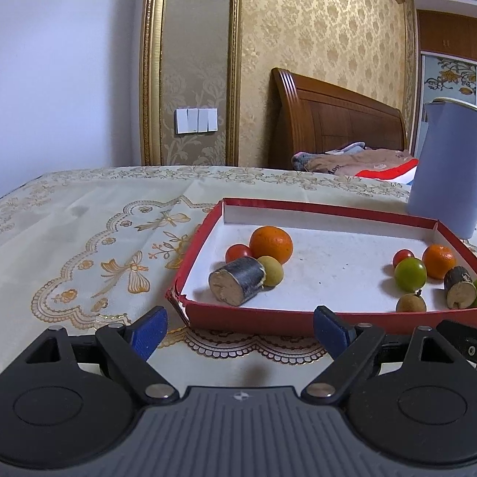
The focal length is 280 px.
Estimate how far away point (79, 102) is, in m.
0.699
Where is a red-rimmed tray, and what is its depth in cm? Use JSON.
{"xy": [339, 265], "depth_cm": 28.1}
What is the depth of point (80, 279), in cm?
24.3
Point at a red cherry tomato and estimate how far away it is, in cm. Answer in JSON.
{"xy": [403, 254], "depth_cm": 26.2}
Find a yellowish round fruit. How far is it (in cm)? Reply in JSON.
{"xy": [275, 272], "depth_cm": 23.6}
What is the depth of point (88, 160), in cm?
80.6
